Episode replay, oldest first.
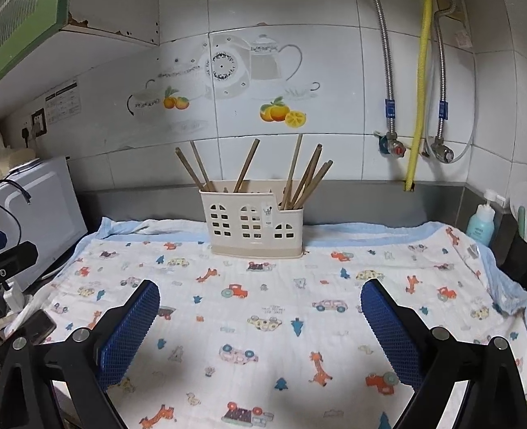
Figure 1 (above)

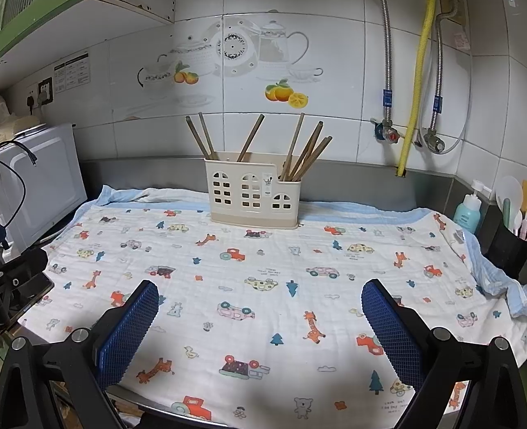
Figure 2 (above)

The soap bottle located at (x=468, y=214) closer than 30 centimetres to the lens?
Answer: No.
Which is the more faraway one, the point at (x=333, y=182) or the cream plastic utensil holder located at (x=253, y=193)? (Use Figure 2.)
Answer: The point at (x=333, y=182).
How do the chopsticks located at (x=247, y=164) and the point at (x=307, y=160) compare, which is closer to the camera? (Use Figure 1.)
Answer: The chopsticks located at (x=247, y=164).
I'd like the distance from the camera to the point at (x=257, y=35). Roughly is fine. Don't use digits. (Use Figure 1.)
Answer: Forty-four centimetres.
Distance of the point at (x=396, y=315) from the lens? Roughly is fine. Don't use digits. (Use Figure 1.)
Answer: Eight centimetres.
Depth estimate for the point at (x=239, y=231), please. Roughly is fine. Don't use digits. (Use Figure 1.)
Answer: Forty-nine centimetres.
